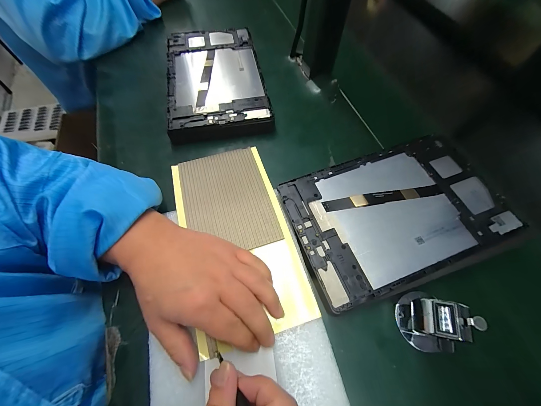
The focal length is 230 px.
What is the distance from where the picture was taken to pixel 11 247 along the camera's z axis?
0.19 m

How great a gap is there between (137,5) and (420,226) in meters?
0.61

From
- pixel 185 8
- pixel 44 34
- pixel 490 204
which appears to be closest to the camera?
pixel 490 204

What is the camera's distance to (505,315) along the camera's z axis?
0.25 meters

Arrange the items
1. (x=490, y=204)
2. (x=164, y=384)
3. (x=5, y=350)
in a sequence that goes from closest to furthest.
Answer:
(x=5, y=350), (x=164, y=384), (x=490, y=204)

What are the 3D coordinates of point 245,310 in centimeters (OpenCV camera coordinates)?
(-2.2, 9.3, 19.9)

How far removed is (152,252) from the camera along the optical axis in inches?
7.97

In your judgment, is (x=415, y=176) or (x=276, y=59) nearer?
(x=415, y=176)

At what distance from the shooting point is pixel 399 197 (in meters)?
0.27

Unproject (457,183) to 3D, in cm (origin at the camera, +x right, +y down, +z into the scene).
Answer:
(22.6, -2.4, 27.7)

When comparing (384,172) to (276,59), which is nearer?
(384,172)

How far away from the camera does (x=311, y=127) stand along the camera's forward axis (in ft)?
1.15

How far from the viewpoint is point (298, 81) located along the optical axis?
0.40 m

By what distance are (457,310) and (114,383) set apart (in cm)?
31.1

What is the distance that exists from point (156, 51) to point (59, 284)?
0.42 m

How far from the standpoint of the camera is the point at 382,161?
293 millimetres

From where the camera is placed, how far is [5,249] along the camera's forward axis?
18.4cm

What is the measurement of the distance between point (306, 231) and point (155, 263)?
5.89 inches

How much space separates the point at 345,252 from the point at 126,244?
0.21 metres

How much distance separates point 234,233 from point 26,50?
0.59 metres

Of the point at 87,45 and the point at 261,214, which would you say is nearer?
the point at 261,214

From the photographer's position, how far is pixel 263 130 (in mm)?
338

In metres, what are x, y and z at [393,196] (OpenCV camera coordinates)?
(0.145, -0.007, 0.270)
